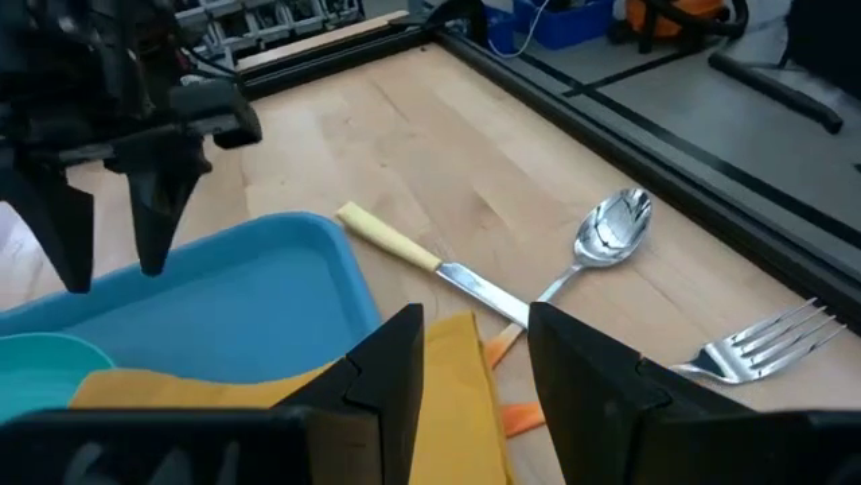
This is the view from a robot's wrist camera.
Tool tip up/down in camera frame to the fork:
down
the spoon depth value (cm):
29.1
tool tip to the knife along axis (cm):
18.8
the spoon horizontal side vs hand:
right
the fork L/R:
right
